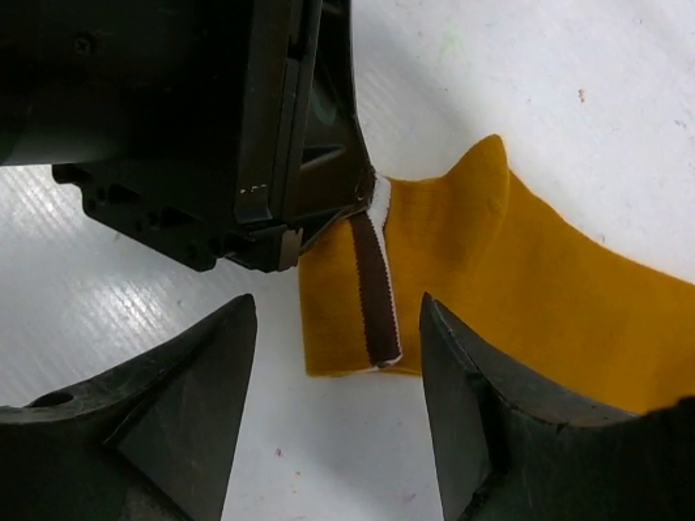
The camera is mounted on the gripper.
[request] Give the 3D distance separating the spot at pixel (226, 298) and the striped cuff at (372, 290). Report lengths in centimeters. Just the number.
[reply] 6.0
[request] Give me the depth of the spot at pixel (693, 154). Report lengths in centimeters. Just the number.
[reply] 22.9
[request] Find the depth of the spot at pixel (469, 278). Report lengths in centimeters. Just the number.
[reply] 21.2
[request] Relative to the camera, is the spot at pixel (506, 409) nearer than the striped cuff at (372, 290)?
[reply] Yes
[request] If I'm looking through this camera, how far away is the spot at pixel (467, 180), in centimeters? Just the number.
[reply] 20.8
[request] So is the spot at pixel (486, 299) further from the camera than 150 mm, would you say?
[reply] Yes
